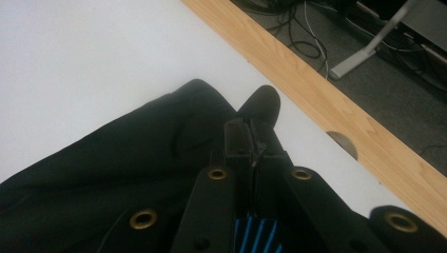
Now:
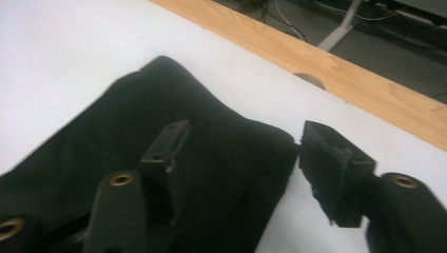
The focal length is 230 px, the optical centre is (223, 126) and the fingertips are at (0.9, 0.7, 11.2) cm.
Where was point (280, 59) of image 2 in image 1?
[317, 110]
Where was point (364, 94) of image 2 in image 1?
[394, 169]
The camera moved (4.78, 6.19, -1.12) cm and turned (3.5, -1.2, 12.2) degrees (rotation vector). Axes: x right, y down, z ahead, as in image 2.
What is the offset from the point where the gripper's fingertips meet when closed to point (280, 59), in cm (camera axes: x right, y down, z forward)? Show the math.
Match in image 1: (317, 110)
Lens distortion: small
With the camera's turn undone = (317, 110) rotated by (-3.5, 1.2, -12.2) degrees = (318, 104)
Disparity in y = 104 − 59 = 45 px
Pixels from centre = 104 − 126 = -22 px
Depth = (focal length × move down − pixels from centre × move ahead) ÷ disparity = (230 × 6.19 − (-22) × (-1.12)) ÷ 45 = (1423.7 − 24.64) ÷ 45 = 1399.06 ÷ 45 = 31.1 cm
Right of the camera ≈ 7.9 cm
Down from the camera ≈ -9.0 cm
From the fingertips = (right, down, depth) − fingertips = (7.9, -9.0, 31.1) − (0.9, 0.7, 11.2) = (7.0, -9.7, 19.9) cm
Between the fingers? no
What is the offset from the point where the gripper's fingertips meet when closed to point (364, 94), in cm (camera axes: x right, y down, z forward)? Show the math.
Match in image 1: (394, 169)
Lens distortion: small
With the camera's turn undone = (394, 169) rotated by (-3.5, 1.2, -12.2) degrees = (410, 146)
Disparity in y = 146 − 94 = 52 px
Pixels from centre = 146 − 126 = 20 px
Depth = (focal length × move down − pixels from centre × move ahead) ÷ disparity = (230 × 6.19 − 20 × (-1.12)) ÷ 52 = (1423.7 − (-22.4)) ÷ 52 = 1446.1 ÷ 52 = 27.8 cm
Right of the camera ≈ 17.3 cm
Down from the camera ≈ -3.9 cm
From the fingertips = (right, down, depth) − fingertips = (17.3, -3.9, 27.8) − (0.9, 0.7, 11.2) = (16.4, -4.6, 16.6) cm
Between the fingers? no
